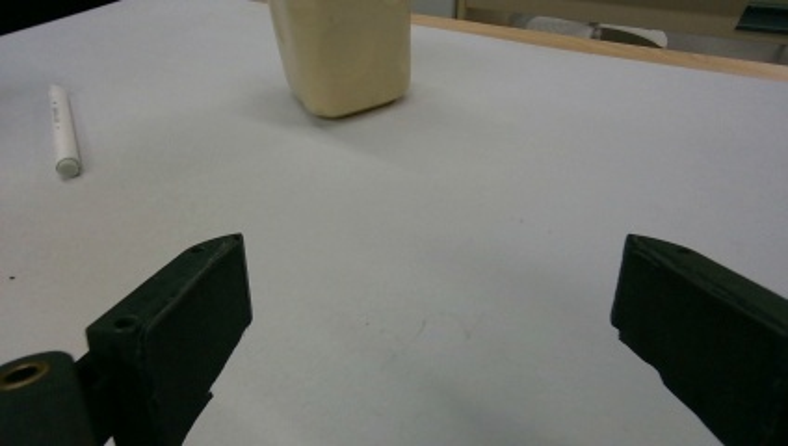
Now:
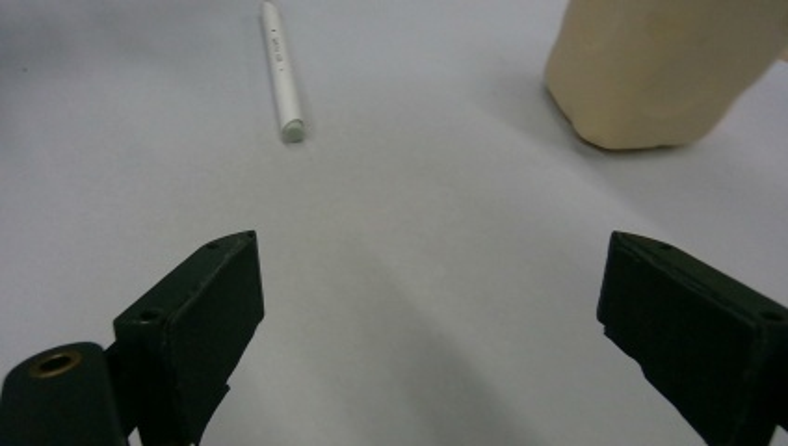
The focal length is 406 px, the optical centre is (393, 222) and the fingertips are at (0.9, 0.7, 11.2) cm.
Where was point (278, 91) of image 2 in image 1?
[55, 142]
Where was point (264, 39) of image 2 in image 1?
[49, 110]
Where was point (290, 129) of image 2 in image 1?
[62, 166]
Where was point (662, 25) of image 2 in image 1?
[299, 12]
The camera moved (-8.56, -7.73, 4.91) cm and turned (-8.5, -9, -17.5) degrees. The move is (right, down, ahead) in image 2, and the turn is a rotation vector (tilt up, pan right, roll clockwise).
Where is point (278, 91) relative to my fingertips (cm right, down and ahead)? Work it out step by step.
Match in image 1: (55, 142)
Lens distortion: small
Corrected for the turn = (55, 142) rotated by (8.5, 9, 17.5) degrees = (180, 4)
Parallax in x = 180 - 278 = -98 px
Pixels from centre = 180 - 393 = -213 px
Depth = (focal length * move right - pixels from centre * move ahead) / parallax = (406 * (-8.56) - (-213) * 4.91) / (-98) = (-3475.36 - (-1045.83)) / (-98) = -2429.53 / (-98) = 24.8 cm
Right of the camera = (x - centre x) * depth / focal length = (278 - 393) * 24.8 / 406 = -7.0 cm
Down from the camera = (y - centre y) * depth / focal length = (91 - 222) * 24.8 / 406 = -8.0 cm
Offset = (right, down, depth) - fingertips = (-7.0, -8.0, 24.8) - (0.9, 0.7, 11.2) = (-7.9, -8.7, 13.6) cm
Between the fingers? no
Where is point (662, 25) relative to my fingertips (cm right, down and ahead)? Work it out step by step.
Match in image 1: (299, 12)
Lens distortion: small
Corrected for the turn = (299, 12) rotated by (8.5, 9, 17.5) degrees = (440, -78)
Parallax in x = 440 - 662 = -222 px
Pixels from centre = 440 - 393 = 47 px
Depth = (focal length * move right - pixels from centre * move ahead) / parallax = (406 * (-8.56) - 47 * 4.91) / (-222) = (-3475.36 - 230.77) / (-222) = -3706.13 / (-222) = 16.7 cm
Right of the camera ~ 11.2 cm
Down from the camera ~ -8.2 cm
Offset = (right, down, depth) - fingertips = (11.2, -8.2, 16.7) - (0.9, 0.7, 11.2) = (10.3, -8.9, 5.5) cm
Between the fingers? no
